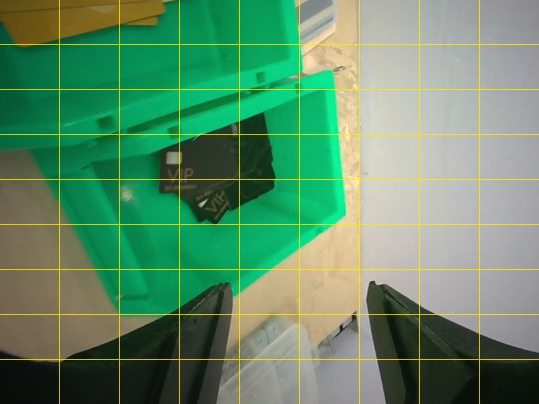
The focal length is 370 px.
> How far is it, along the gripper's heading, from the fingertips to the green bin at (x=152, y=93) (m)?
0.091 m.
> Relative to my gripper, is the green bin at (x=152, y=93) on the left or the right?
Left.
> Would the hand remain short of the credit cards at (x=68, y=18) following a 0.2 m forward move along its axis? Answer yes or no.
No.
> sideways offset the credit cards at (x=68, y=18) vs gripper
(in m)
0.125 m left.
